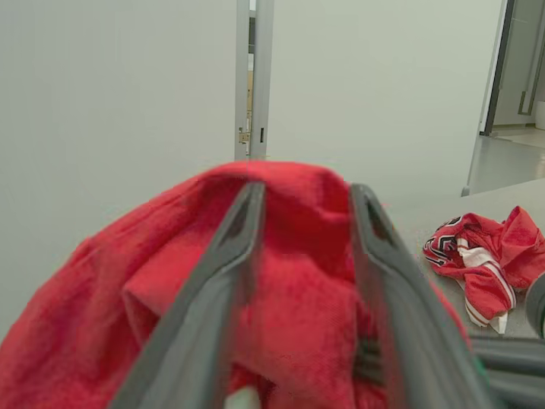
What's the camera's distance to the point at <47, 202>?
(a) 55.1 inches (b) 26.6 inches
(b)

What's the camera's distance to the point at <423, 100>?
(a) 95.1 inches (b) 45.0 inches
(b)

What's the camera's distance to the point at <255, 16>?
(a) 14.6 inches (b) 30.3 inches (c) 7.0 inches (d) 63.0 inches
(b)

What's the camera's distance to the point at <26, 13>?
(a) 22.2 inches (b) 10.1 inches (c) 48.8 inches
(a)

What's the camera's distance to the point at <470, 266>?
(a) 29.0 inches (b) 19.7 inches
(b)

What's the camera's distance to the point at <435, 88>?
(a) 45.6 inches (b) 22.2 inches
(a)

